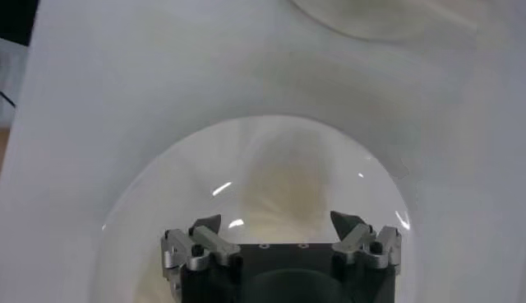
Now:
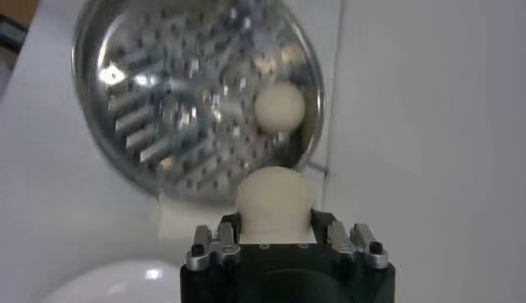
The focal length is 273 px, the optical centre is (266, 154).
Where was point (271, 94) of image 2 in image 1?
out of view
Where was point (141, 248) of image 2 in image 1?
[293, 109]
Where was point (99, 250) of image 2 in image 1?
[234, 103]
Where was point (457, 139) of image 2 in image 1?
out of view
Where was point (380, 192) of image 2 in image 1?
out of view
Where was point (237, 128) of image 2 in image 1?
out of view
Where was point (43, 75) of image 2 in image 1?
out of view
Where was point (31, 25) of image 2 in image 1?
out of view
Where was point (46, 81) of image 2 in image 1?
out of view
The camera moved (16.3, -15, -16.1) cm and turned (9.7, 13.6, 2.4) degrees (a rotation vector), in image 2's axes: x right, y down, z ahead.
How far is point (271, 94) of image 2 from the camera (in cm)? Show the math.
Same point in image 1: out of view, so can't triangulate
Depth: about 39.7 cm
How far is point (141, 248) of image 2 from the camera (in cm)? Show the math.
Same point in image 1: (293, 109)
Lens distortion: small
With the camera's turn undone = (293, 109) rotated by (-9.7, -13.6, -2.4) degrees = (227, 156)
Disparity in y = 156 - 248 = -92 px
Pixels from centre = 156 - 154 = 2 px
Depth = (focal length * move down - pixels from centre * move ahead) / disparity = (273 * (-15) - 2 * (-16.1)) / (-92) = (-4095 - (-32.2)) / (-92) = -4062.8 / (-92) = 44.2 cm
